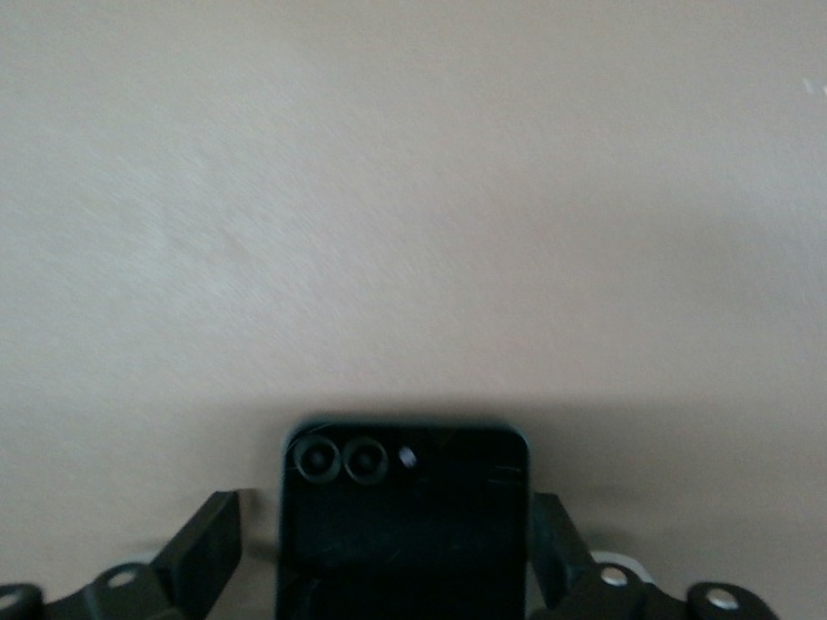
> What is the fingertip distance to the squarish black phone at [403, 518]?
2.0 centimetres
